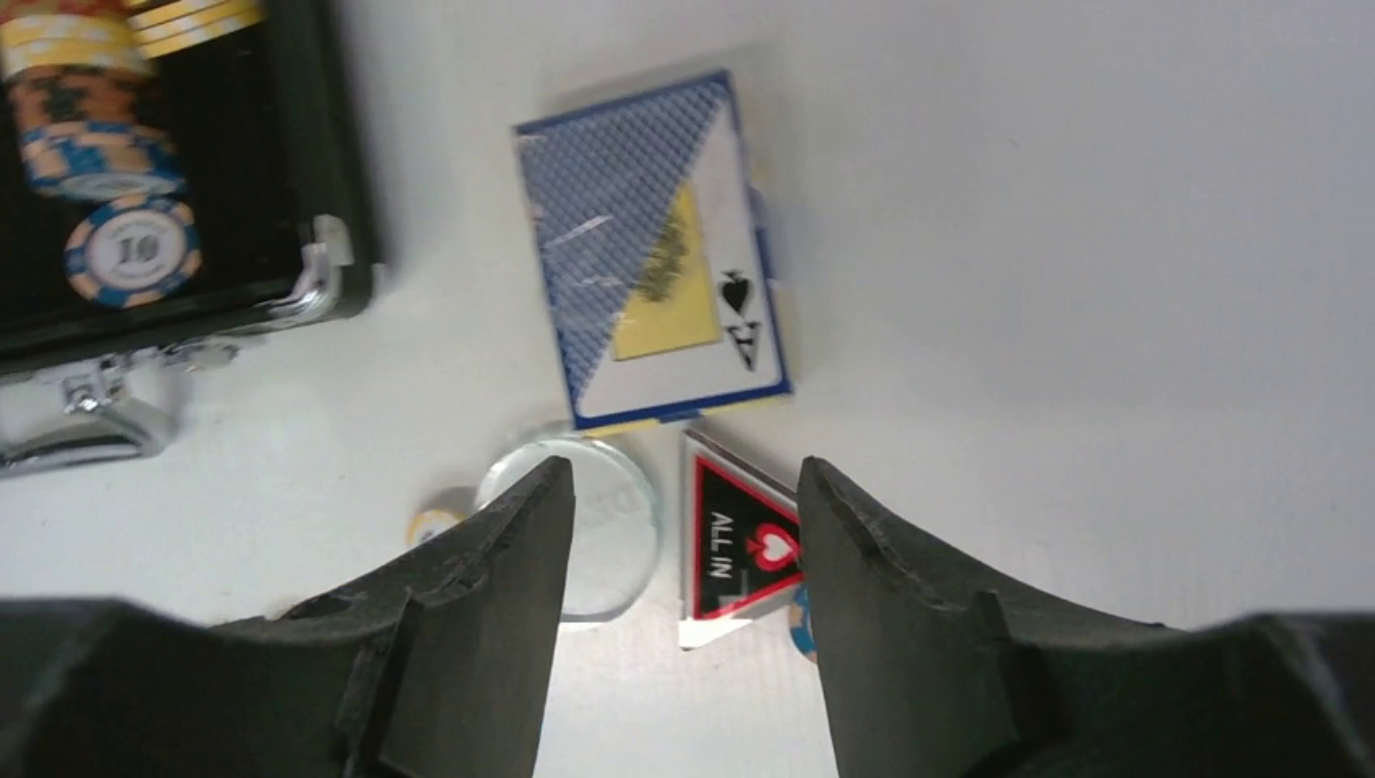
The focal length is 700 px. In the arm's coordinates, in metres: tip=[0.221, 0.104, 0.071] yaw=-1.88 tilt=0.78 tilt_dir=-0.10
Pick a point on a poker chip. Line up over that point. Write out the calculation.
Poker chip: pixel (135, 242)
Where the gripper would land: (732, 415)
Offset right in the picture ≈ -0.194 m
Offset up in the picture ≈ 0.053 m
Picture right, in the arm's axes = (cos(yaw), sin(yaw)) = (cos(-1.88), sin(-1.88)) = (-0.304, -0.953)
Picture up, in the arm's axes = (-sin(yaw), cos(yaw)) = (0.953, -0.304)
Move = offset right * picture right + offset up * picture up = -0.194 * (-0.304, -0.953) + 0.053 * (0.953, -0.304) = (0.109, 0.169) m
Goal = tip + move = (0.221, 0.104) + (0.109, 0.169) = (0.330, 0.273) m
Length of the move = sqrt(0.109^2 + 0.169^2) = 0.201 m
Lined up before the move (within 0.02 m)? 0.201 >= 0.02, so no
